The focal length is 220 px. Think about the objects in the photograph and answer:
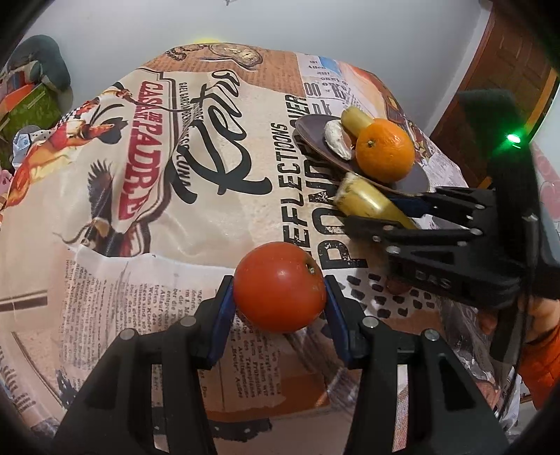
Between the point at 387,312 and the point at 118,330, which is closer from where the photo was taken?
the point at 118,330

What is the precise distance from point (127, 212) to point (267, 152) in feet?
0.48

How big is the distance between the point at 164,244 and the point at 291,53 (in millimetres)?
576

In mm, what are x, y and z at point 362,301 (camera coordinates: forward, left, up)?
(143, -60, -55)

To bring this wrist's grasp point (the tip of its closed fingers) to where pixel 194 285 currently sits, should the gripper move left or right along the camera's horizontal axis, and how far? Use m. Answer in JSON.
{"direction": "left", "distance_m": 0.054}

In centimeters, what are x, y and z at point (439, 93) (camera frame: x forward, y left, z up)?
(133.3, -151.7, 126.3)

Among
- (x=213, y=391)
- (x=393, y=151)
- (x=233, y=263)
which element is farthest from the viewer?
(x=393, y=151)

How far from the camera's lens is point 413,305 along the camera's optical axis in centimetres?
14.3

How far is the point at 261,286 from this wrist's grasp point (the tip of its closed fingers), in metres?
0.04

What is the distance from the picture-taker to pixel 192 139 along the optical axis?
182mm

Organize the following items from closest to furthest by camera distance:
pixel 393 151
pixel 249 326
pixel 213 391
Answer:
pixel 213 391 < pixel 249 326 < pixel 393 151

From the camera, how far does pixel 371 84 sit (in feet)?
1.34

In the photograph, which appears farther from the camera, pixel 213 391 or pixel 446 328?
pixel 446 328

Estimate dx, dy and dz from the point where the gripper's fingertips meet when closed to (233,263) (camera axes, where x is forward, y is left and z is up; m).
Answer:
(0.012, 0.032, 0.009)

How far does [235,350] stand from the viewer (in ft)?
0.35

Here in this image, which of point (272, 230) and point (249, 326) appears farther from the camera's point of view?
point (272, 230)

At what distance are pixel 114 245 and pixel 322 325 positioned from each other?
6.32 inches

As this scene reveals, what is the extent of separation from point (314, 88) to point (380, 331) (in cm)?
44.1

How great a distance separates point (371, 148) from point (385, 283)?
0.413 feet

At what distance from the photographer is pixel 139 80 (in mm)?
219

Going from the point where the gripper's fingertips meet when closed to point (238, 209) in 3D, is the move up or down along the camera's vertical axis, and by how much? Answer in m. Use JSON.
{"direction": "up", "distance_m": 0.048}

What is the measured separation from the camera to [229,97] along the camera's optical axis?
255mm

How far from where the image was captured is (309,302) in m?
0.09

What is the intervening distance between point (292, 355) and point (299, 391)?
24 millimetres

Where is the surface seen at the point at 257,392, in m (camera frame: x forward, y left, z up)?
(0.093, 0.013, -0.092)

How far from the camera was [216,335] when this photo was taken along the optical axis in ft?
0.24

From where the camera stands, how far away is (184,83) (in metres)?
0.26
